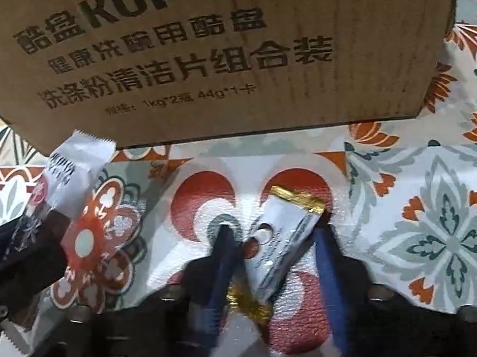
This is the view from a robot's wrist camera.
### Can you tell how far the gold-edged sachet is from the camera?
0.126 meters

### Would the gold-edged sachet make it through a 0.06 meters-wide passage?
yep

